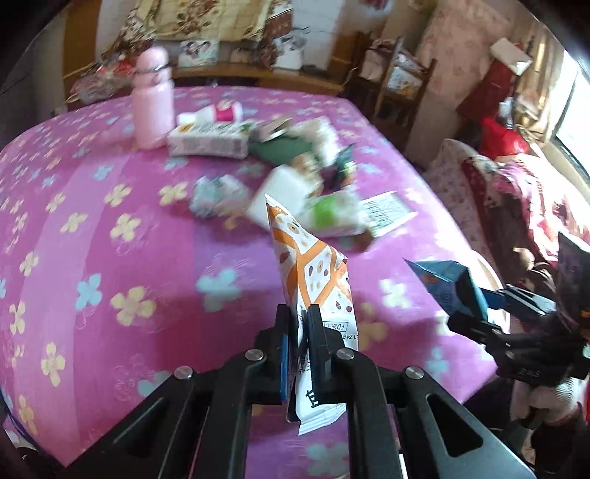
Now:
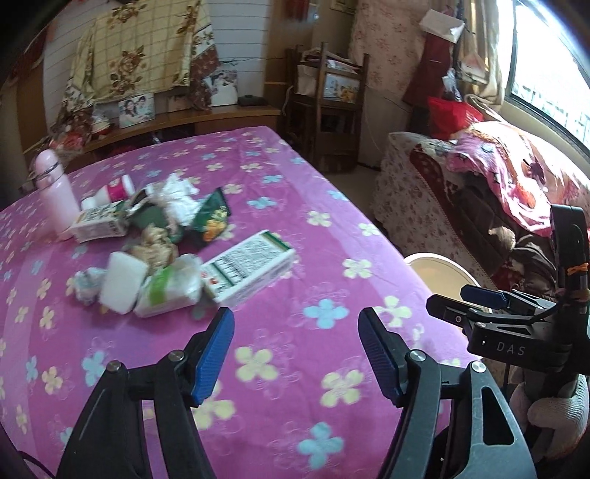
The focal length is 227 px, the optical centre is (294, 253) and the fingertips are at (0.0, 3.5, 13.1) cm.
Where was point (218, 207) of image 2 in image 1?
[351, 160]
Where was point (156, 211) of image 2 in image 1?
[301, 144]
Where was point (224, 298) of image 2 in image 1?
[382, 234]
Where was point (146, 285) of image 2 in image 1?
[304, 208]
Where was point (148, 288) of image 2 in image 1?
[307, 211]
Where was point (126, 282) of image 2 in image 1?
[290, 200]
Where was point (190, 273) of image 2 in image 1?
[358, 206]
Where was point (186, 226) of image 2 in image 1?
[328, 166]
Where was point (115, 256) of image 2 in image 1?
[283, 170]
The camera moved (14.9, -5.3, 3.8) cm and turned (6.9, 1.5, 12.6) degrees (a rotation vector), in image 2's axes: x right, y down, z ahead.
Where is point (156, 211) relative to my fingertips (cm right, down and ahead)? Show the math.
In image 1: (301, 144)
Lens distortion: too large to triangulate
Estimated depth ≈ 25.0 cm
Right of the camera ≈ -17.8 cm
Down from the camera ≈ -5.4 cm
From the fingertips = (right, down, depth) - fingertips = (-17.8, -5.4, 25.0) - (0.0, 3.5, 13.1) = (-17.8, -8.9, 11.9) cm
Between the fingers? no
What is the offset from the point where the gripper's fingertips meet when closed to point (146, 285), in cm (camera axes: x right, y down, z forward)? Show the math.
In image 1: (304, 208)
Lens distortion: too large to triangulate
Estimated depth ≈ 19.6 cm
Right of the camera ≈ -15.2 cm
Down from the camera ≈ 3.3 cm
From the fingertips = (right, down, depth) - fingertips = (-15.2, 3.3, 19.6) - (0.0, 3.5, 13.1) = (-15.2, -0.2, 6.5) cm
Between the fingers? no
